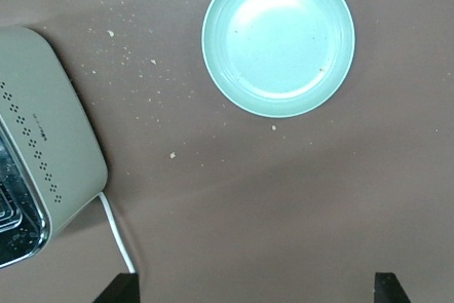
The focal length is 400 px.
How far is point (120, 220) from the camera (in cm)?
59.2
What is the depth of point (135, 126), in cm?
55.7
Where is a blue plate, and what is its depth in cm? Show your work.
Pixel: (278, 38)
Endpoints: (202, 40), (353, 40)
Apparent size = 353 - 202 = 151 px
True size ≈ 19.6 cm
Distance = focal length · true size / apparent size = 400 · 19.6 / 151 = 51.9 cm
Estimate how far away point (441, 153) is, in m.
0.585
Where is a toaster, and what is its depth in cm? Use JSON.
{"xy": [28, 161], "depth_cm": 39.7}
